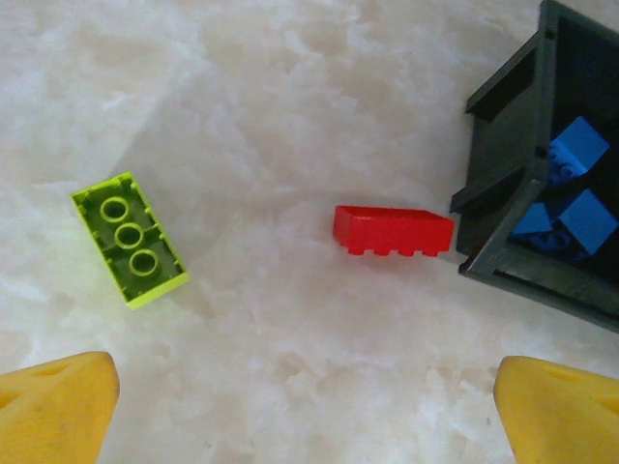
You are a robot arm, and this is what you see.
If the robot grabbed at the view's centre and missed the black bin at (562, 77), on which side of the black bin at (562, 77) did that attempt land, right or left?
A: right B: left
B
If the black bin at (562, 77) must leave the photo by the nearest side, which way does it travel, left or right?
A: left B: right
B
